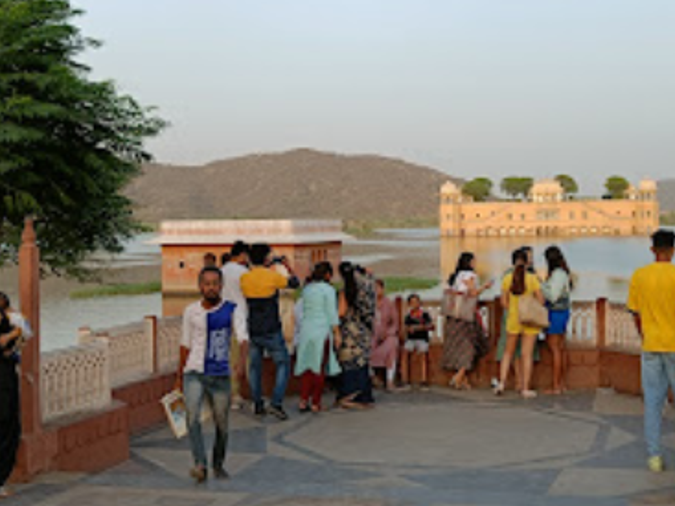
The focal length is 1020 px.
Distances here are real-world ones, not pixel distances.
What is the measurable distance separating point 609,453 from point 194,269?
40439 mm

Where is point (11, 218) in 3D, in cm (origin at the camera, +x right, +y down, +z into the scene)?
(-527, -58, 1722)

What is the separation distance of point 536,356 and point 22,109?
8.17 metres

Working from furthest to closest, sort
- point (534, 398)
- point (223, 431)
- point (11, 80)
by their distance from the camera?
point (11, 80) > point (534, 398) > point (223, 431)

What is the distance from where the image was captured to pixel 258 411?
11234 millimetres

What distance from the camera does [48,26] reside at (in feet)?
52.0

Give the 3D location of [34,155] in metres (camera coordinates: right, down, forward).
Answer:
(-4.53, -1.47, 15.82)

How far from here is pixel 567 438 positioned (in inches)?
381

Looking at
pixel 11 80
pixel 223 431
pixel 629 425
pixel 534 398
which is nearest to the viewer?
pixel 223 431

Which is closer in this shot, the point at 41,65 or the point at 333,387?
the point at 333,387

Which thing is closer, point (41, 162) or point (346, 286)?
point (346, 286)

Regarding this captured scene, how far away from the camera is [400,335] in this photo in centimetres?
1302

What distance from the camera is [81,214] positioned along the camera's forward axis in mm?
18306

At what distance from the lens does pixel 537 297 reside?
11.7 m

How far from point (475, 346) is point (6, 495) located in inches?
250

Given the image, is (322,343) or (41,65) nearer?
(322,343)

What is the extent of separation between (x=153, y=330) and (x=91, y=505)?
4118mm

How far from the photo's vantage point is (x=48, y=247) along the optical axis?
62.7ft

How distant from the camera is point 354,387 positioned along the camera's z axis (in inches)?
463

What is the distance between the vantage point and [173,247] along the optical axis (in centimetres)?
4926

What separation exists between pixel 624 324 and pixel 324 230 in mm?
34296

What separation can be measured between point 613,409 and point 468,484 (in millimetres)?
3808

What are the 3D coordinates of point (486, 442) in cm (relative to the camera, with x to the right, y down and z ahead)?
(140, 177, 956)
